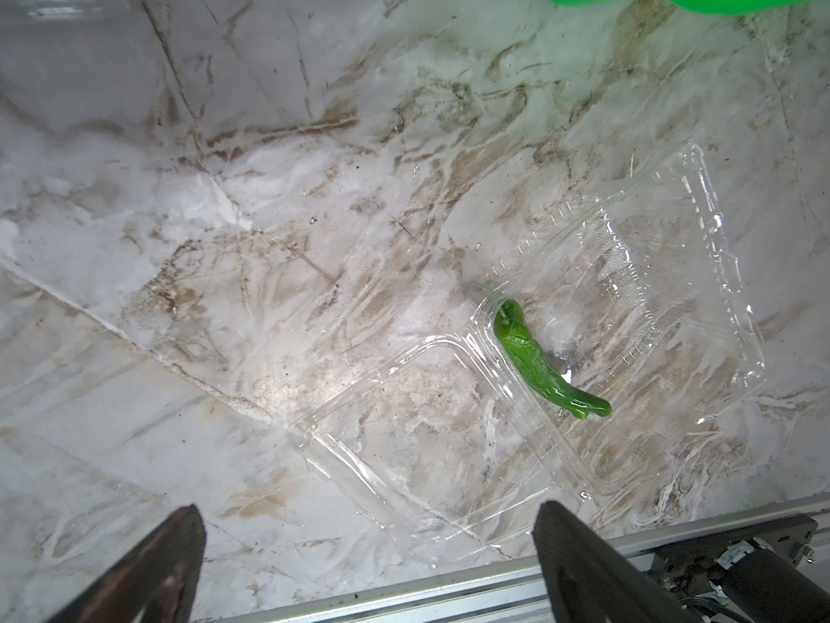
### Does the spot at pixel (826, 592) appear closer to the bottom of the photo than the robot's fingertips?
yes

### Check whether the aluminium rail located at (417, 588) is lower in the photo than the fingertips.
yes

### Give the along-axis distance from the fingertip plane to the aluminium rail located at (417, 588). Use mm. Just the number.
110

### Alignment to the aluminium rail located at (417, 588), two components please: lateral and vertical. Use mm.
right by 40, then down by 240

